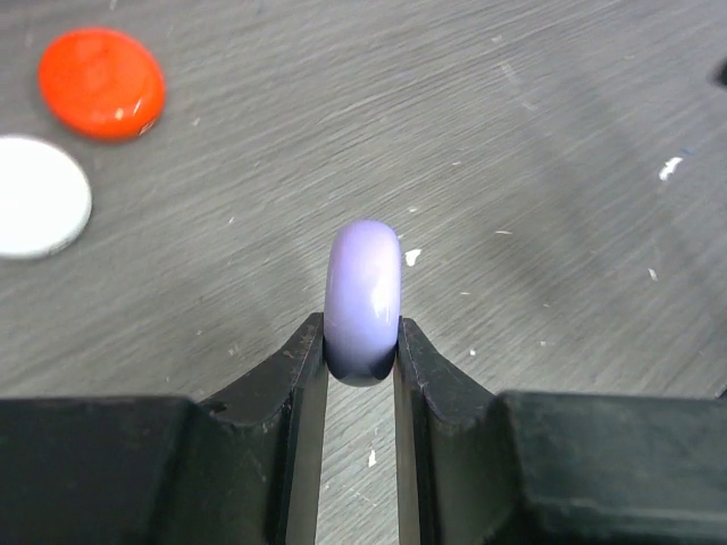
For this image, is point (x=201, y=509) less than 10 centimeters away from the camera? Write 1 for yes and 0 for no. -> 1
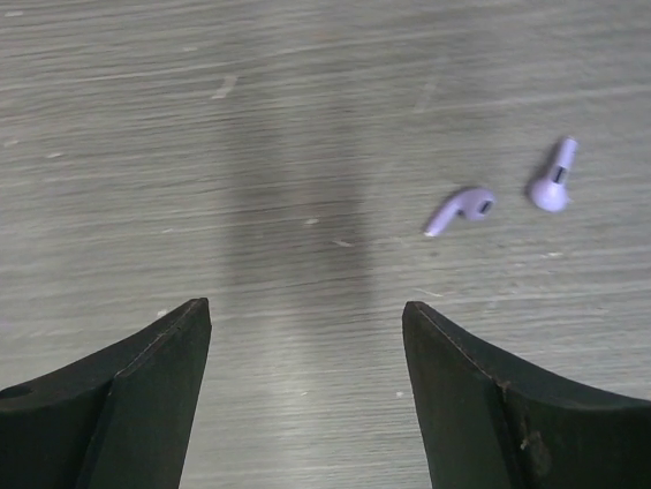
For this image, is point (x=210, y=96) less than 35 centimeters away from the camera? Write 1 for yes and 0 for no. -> 1
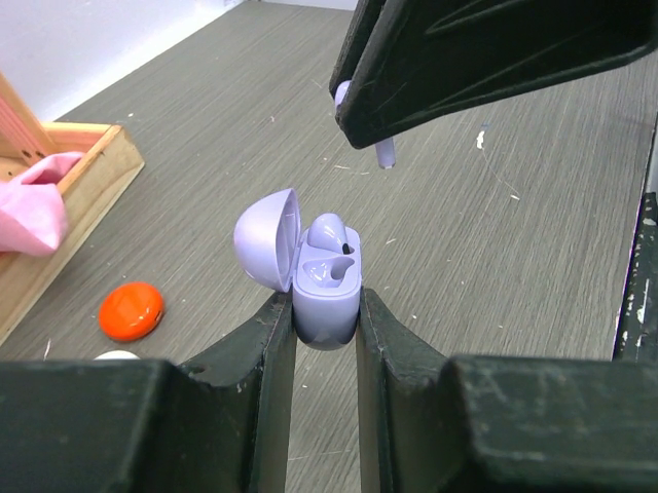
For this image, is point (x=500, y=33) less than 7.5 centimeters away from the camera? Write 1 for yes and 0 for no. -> 0
